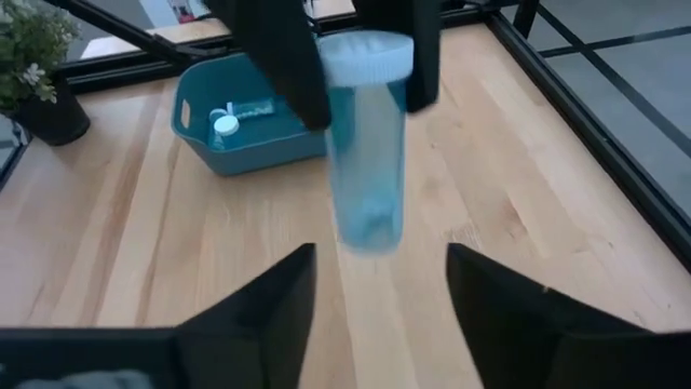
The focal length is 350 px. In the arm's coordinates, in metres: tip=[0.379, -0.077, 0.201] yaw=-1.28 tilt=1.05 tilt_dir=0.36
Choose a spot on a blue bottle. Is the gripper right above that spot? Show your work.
Blue bottle: at (365, 55)
Where the gripper would land: (380, 255)
Error right in the picture ≈ 0.001 m
Error up in the picture ≈ 0.013 m
Picture right, in the arm's axes = (cos(yaw), sin(yaw)) = (cos(-1.28), sin(-1.28)) = (0.287, -0.958)
Picture up, in the arm's axes = (-sin(yaw), cos(yaw)) = (0.958, 0.287)
Move = error right × picture right + error up × picture up = 0.001 × (0.287, -0.958) + 0.013 × (0.958, 0.287) = (0.013, 0.003) m
New position = tip + move = (0.379, -0.077) + (0.013, 0.003) = (0.392, -0.074) m
Distance to move = √(0.013² + 0.003²) = 0.013 m
Lined up (within 0.02 m)? 0.013 < 0.02, so yes
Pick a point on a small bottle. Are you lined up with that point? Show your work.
Small bottle: at (224, 125)
Where the gripper would land: (380, 255)
Error right in the picture ≈ -0.163 m
Error up in the picture ≈ 0.249 m
Picture right, in the arm's axes = (cos(yaw), sin(yaw)) = (cos(-1.28), sin(-1.28)) = (0.287, -0.958)
Picture up, in the arm's axes = (-sin(yaw), cos(yaw)) = (0.958, 0.287)
Move = error right × picture right + error up × picture up = -0.163 × (0.287, -0.958) + 0.249 × (0.958, 0.287) = (0.192, 0.228) m
New position = tip + move = (0.379, -0.077) + (0.192, 0.228) = (0.571, 0.151) m
Distance to move = √(0.192² + 0.228²) = 0.298 m
Lined up (within 0.02 m)? 0.298 ≥ 0.02, so no
